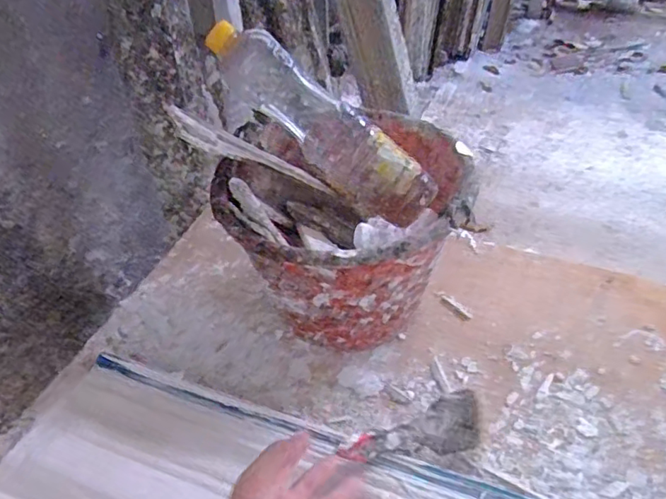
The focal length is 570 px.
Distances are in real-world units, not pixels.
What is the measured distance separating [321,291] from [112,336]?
11.87 inches

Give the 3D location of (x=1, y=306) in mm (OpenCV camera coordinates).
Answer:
(-495, 85, 844)

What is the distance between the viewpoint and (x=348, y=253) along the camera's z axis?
1.717 ft

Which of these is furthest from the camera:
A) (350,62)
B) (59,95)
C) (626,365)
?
(350,62)

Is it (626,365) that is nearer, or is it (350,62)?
(626,365)

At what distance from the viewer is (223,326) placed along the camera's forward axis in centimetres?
72.5

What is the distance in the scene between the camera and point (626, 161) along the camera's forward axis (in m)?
2.30

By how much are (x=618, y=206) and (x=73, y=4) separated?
1.90 meters

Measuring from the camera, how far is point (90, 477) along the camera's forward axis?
52.9cm

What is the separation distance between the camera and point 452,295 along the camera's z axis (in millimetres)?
750

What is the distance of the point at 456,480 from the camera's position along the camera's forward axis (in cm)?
51.0

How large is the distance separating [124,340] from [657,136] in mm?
2412

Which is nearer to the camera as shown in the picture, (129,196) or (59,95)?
(59,95)

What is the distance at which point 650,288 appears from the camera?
2.468 feet

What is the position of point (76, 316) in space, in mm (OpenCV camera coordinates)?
(-457, 120, 1008)

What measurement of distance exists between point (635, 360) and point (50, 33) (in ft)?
2.92

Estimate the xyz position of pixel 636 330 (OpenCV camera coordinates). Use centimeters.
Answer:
(37.6, 10.0, 70.1)

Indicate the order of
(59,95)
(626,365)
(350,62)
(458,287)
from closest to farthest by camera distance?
(626,365)
(458,287)
(59,95)
(350,62)

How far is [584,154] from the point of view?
2.36 metres

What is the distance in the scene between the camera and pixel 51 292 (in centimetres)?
94.6

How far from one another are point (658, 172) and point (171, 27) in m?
2.11

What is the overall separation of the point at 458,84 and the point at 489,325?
2.23 meters
